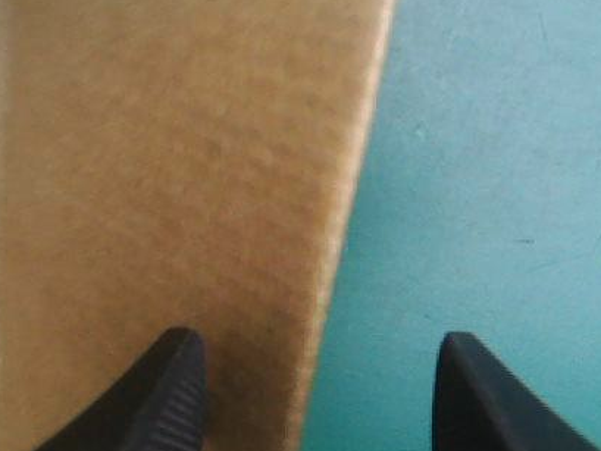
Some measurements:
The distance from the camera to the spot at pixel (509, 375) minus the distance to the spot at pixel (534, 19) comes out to -11.2 cm.
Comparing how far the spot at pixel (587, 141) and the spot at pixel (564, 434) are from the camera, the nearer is the spot at pixel (564, 434).
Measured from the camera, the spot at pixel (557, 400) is 23.8 cm away.
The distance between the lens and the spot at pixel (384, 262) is 22.9 cm.
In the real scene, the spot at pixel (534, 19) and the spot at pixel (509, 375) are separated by 14.5 cm, point to point.
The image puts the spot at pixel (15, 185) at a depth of 21.1 cm.
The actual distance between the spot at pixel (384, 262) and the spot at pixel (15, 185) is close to 11.2 cm.
